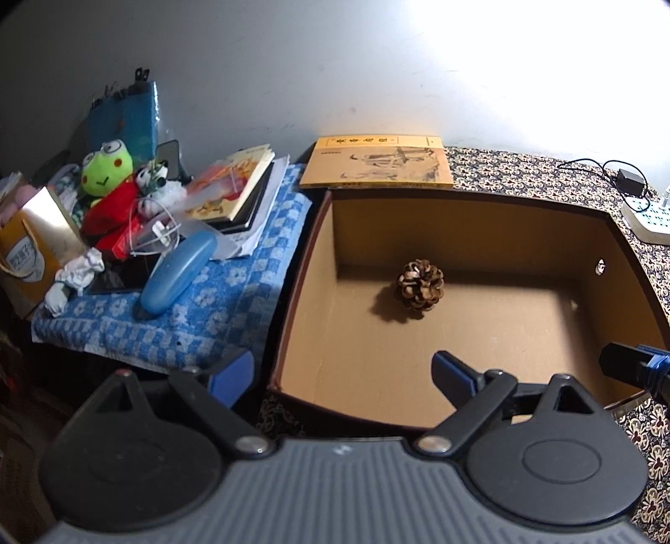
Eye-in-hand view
Calculate the distance from the frog plush at (106, 165) to the open cardboard box at (461, 217). [inches]
Answer:
25.5
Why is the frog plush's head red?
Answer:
The frog plush's head is green, not red.
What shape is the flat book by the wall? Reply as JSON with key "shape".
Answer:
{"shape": "rectangular"}
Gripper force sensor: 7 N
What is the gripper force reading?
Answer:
The gripper force sensor reads 7 N.
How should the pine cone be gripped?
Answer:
Gently, around its middle
